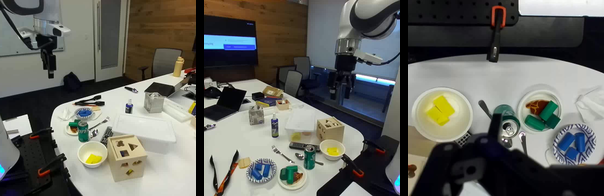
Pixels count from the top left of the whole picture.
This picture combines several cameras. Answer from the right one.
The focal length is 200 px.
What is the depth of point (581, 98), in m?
0.671
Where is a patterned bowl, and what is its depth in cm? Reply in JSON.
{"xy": [590, 141], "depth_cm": 71.0}
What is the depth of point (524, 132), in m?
0.665
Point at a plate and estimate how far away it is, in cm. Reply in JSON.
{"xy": [521, 113], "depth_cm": 63.7}
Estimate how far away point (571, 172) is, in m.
0.093
